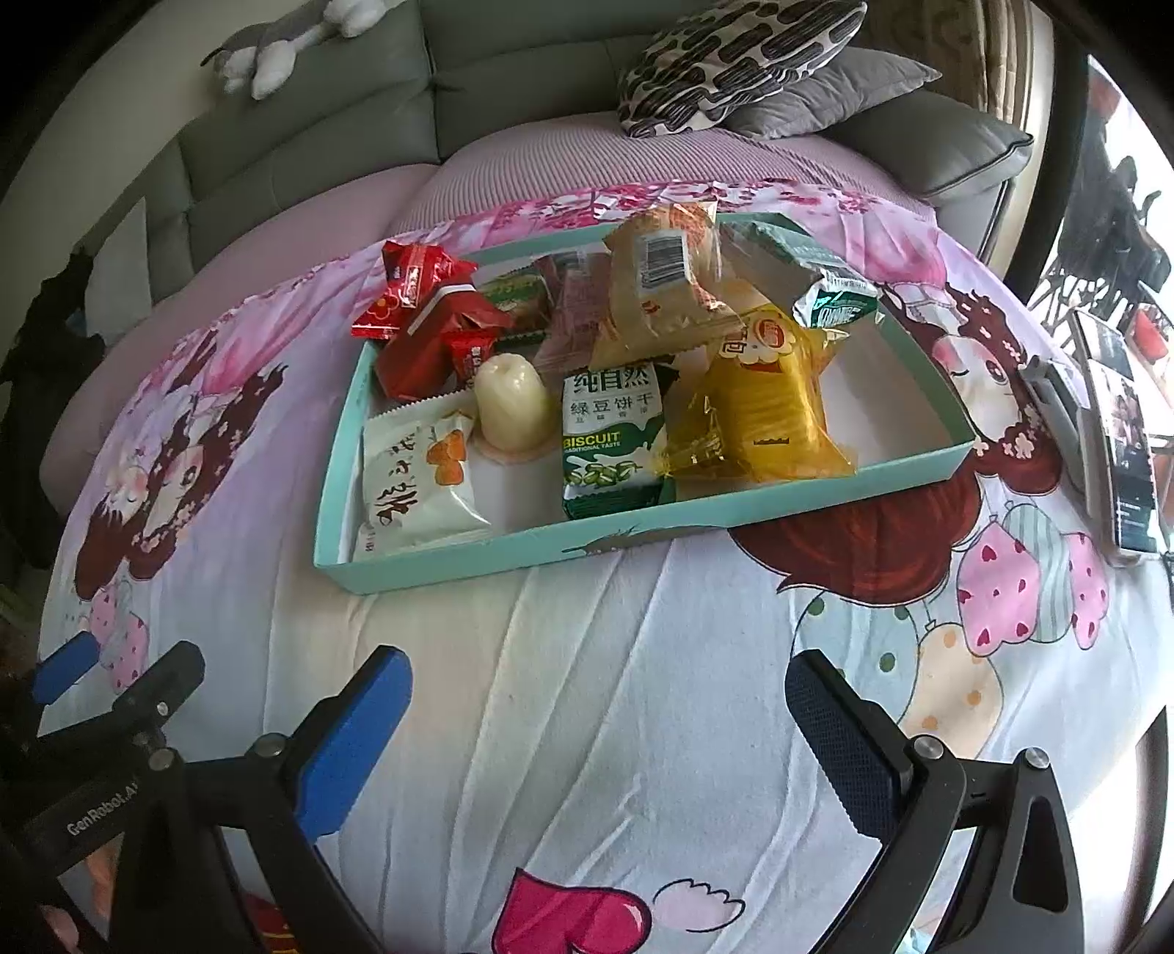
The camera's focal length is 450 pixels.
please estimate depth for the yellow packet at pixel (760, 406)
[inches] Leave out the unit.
5.6

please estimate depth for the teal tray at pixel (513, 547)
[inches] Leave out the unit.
6.3

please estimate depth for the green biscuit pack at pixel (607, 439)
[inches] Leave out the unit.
6.7

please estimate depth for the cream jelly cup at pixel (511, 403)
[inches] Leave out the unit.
7.2

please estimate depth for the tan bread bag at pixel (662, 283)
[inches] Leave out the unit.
6.1

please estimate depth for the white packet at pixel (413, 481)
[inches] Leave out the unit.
7.1

